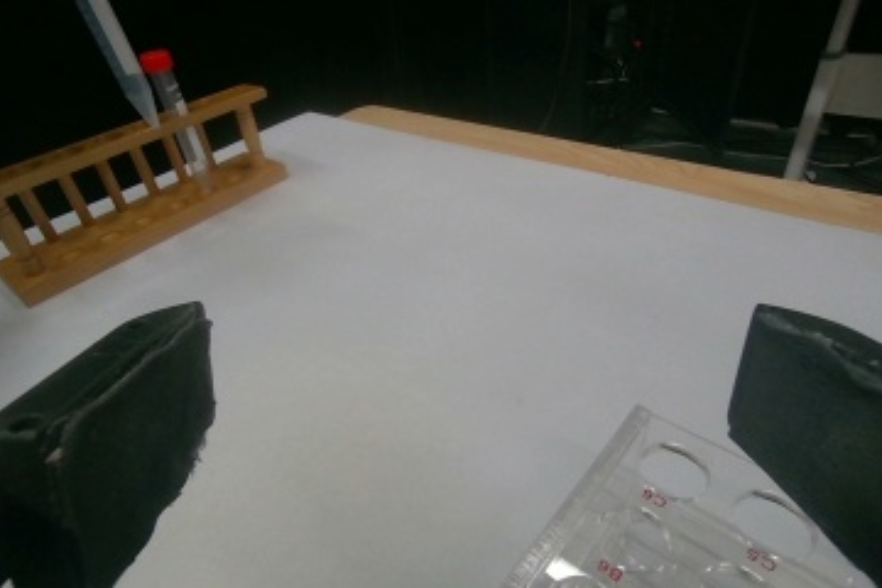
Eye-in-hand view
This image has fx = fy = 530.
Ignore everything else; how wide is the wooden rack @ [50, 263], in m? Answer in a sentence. The wooden rack @ [50, 263] measures 0.088 m across.
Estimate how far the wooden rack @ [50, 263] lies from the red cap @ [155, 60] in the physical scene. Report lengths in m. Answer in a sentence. Between the red cap @ [155, 60] and the wooden rack @ [50, 263], the distance is 0.172 m.
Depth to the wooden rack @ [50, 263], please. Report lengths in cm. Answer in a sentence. The camera sees the wooden rack @ [50, 263] at a depth of 39.8 cm.
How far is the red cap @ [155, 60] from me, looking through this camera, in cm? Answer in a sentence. The red cap @ [155, 60] lies at roughly 39.4 cm from the camera.
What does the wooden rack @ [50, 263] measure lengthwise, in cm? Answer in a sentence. In real life, the wooden rack @ [50, 263] is about 21.5 cm long.
